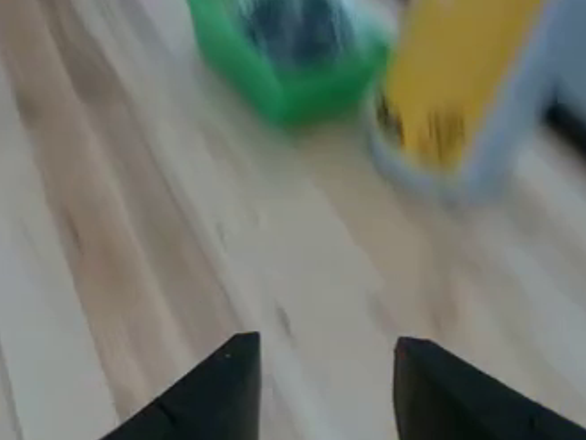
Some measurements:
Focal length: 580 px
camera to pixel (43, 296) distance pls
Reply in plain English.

Pixel (43, 296) lies at roughly 31.6cm from the camera.

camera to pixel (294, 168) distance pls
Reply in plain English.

Pixel (294, 168) lies at roughly 42.1cm from the camera.

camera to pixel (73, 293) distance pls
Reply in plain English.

Pixel (73, 293) lies at roughly 32.0cm from the camera.

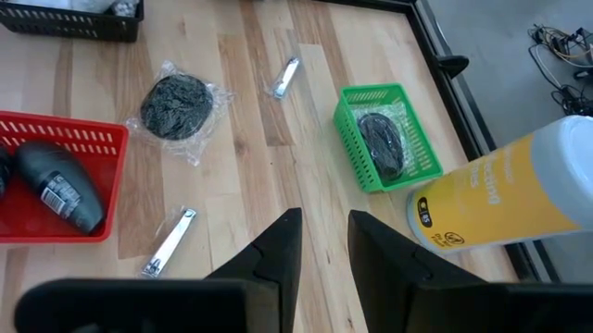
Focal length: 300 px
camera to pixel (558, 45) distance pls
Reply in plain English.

Pixel (558, 45) lies at roughly 279.1cm from the camera.

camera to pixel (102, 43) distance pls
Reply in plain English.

Pixel (102, 43) lies at roughly 38.0cm from the camera.

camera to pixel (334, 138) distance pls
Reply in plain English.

Pixel (334, 138) lies at roughly 44.5cm from the camera.

